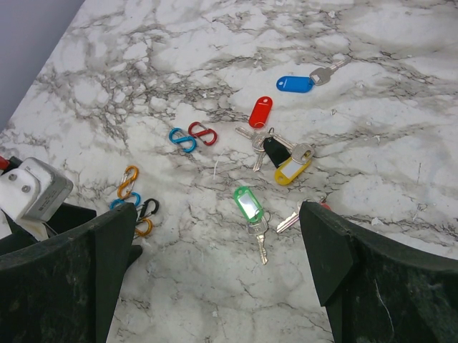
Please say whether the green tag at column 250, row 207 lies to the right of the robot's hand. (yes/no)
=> Yes.
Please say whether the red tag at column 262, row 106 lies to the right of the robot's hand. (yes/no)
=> Yes.
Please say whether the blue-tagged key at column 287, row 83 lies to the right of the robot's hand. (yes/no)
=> Yes.
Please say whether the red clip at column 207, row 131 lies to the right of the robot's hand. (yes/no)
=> No.
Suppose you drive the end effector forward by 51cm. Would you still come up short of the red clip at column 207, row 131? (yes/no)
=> No.
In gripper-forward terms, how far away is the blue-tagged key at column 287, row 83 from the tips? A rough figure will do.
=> Approx. 24cm.
